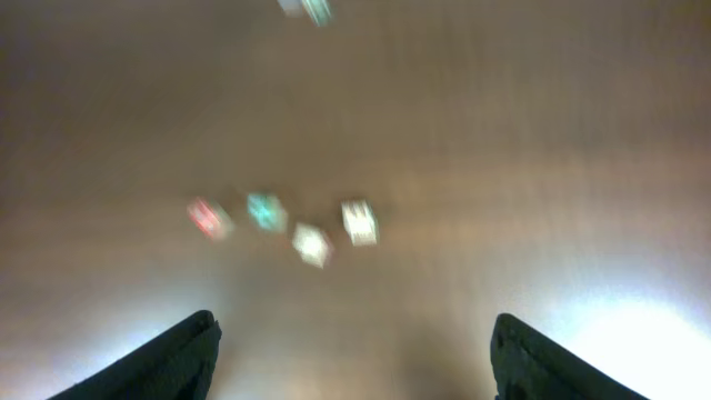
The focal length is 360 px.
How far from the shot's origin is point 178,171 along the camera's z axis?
0.544 metres

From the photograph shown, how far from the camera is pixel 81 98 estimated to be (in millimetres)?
597

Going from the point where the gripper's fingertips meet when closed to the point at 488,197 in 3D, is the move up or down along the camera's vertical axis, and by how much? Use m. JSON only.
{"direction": "up", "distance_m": 0.037}

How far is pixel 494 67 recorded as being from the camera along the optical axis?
0.456 m

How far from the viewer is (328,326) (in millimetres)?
477

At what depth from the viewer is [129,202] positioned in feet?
1.835

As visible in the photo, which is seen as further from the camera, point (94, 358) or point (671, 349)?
point (94, 358)

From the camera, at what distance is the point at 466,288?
0.443 meters

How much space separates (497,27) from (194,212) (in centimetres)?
48.9

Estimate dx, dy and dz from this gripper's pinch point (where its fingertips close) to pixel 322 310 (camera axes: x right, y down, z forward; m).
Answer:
(-0.039, 0.114, 0.385)

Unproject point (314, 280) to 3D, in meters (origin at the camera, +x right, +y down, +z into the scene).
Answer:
(-0.050, 0.110, 0.485)

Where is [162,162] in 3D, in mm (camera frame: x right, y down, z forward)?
(-291, -55, 551)

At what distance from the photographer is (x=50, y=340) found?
1.875 feet

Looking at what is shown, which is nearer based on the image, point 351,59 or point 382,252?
point 382,252

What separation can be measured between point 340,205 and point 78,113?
1.571 feet

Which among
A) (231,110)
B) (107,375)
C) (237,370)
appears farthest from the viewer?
(231,110)

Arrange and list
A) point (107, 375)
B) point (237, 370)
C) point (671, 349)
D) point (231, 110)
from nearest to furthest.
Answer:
point (107, 375), point (671, 349), point (237, 370), point (231, 110)

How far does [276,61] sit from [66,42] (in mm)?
399

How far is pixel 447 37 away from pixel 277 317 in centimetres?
43.9

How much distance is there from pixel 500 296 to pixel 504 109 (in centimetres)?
23.0

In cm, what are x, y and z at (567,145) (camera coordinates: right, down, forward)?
(25.9, -6.5, 43.1)

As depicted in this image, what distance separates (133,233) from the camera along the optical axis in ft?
1.814

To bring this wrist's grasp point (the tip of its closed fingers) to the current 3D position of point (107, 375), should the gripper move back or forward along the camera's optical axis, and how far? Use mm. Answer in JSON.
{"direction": "back", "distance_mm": 35}

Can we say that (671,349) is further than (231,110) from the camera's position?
No

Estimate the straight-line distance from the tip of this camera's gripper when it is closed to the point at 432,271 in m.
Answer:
0.377

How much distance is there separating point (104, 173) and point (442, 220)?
0.529m

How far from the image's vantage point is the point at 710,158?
1.306 ft
